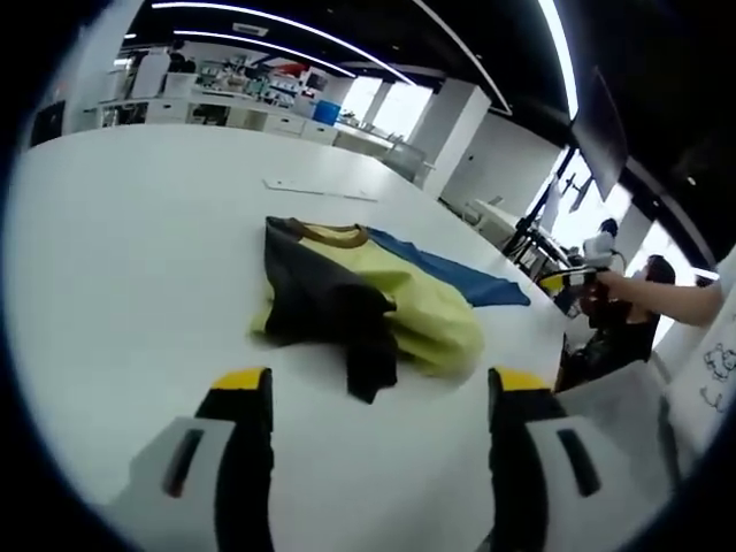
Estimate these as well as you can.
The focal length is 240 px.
Need the closer of the point at (385,188) and the point at (234,217) to the camera.
Answer: the point at (234,217)
i need the depth for the point at (445,450)
Answer: 161 millimetres
What's the straight distance from the point at (445,450) over to the point at (514,185)?
Answer: 5340 millimetres
Say the depth of the point at (393,477).
Answer: 129 millimetres
